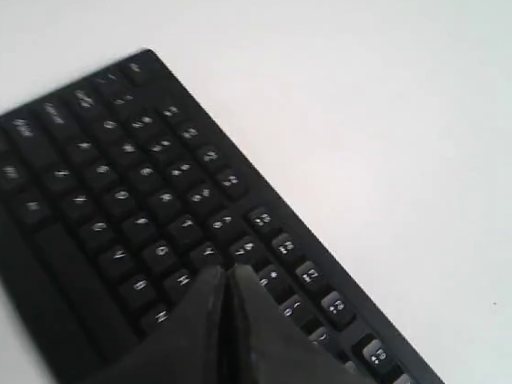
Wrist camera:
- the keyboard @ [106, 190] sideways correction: 61 mm to the left
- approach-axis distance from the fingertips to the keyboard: 125 mm
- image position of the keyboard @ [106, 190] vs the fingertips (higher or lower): higher
